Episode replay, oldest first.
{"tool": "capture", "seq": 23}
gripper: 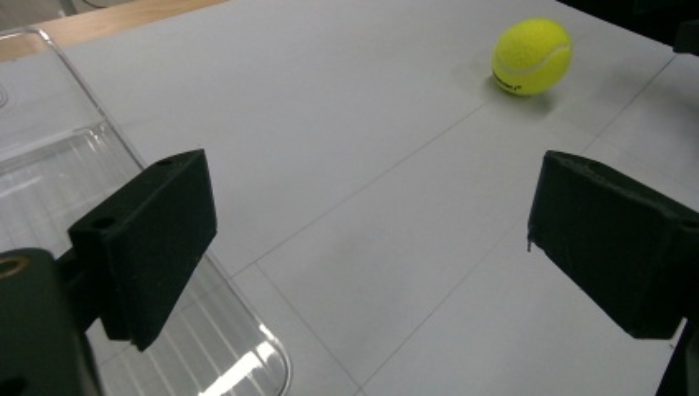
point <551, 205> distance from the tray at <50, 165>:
29.2 centimetres
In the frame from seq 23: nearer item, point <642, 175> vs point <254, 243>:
Point <254, 243>
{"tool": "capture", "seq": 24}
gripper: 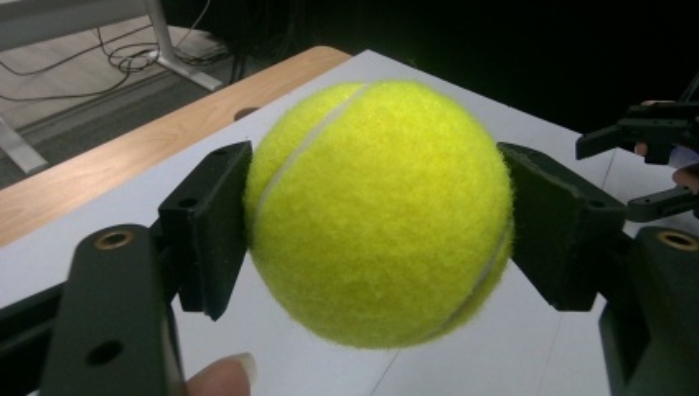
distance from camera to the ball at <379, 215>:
7.5 centimetres
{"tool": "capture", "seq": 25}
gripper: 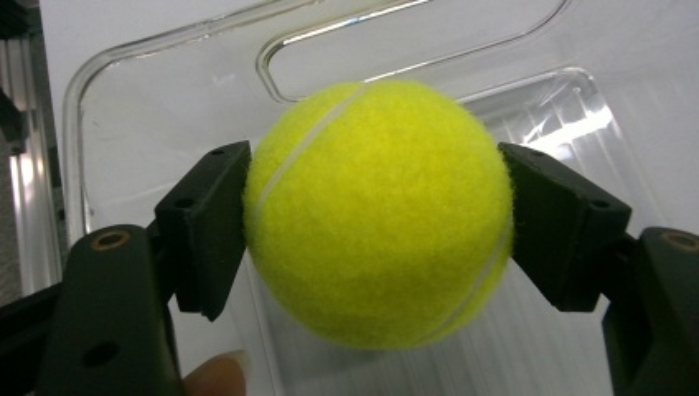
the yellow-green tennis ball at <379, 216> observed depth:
7.8 centimetres
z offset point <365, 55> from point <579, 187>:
6.7 centimetres
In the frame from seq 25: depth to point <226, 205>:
8.7 centimetres
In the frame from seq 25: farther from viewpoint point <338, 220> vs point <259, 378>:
Point <259, 378>
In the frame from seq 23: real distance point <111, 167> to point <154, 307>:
21.7 centimetres
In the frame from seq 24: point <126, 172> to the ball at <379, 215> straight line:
39.7 centimetres
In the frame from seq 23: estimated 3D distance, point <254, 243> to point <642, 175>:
31.6 centimetres
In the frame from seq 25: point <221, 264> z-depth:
8.4 centimetres
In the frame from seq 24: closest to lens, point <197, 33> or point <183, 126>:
Point <183, 126>
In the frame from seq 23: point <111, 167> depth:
24.2 centimetres
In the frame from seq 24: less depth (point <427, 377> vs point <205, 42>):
Point <427, 377>
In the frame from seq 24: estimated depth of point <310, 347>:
25.2 centimetres
